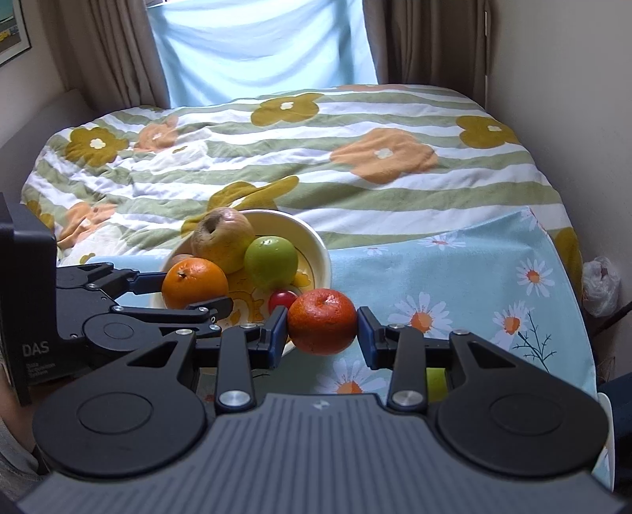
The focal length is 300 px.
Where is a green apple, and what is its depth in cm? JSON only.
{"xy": [271, 259], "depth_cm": 27.4}
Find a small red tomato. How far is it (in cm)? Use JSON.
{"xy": [281, 297], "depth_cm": 26.6}
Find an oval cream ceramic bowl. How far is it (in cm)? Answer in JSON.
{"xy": [251, 302], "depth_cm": 29.4}
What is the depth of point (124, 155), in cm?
97.9
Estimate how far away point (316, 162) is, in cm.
77.3
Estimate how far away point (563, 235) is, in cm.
45.9
